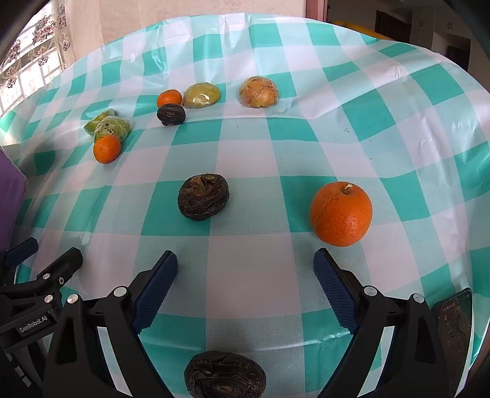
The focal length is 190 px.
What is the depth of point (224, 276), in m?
0.11
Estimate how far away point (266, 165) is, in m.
0.17
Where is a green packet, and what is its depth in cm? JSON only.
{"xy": [99, 118], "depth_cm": 20.7}
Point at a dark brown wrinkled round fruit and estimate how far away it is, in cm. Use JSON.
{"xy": [205, 194], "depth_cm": 12.7}
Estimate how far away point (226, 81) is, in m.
0.28
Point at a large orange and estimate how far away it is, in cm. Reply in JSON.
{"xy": [341, 209], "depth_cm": 10.2}
